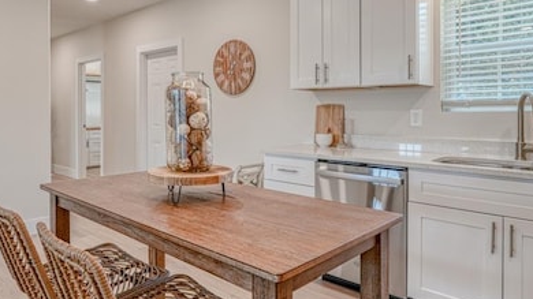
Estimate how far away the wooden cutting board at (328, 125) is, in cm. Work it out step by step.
Edges: (332, 103), (332, 146)
Physical size ≈ 35.0 cm
Size in pixels = 146 - 103 = 43 px
Focal length ≈ 400 px
Distance from the camera = focal length · physical size / size in pixels = 400 · 35.0 / 43 = 325.6 cm
